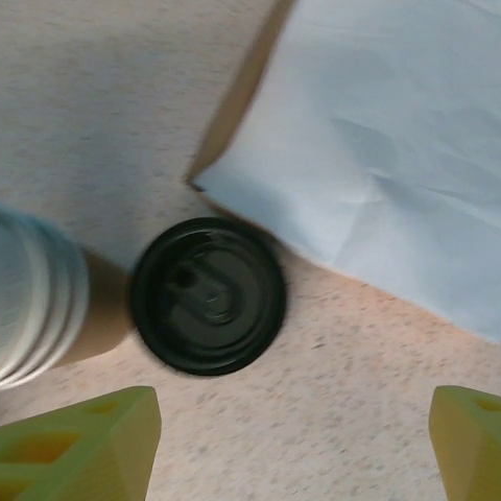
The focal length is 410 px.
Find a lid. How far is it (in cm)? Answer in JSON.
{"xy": [208, 286], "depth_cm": 24.4}
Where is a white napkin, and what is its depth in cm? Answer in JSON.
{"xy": [409, 148], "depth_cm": 25.1}
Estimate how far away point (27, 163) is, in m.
0.32
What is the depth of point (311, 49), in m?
0.27
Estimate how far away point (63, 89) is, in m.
0.33
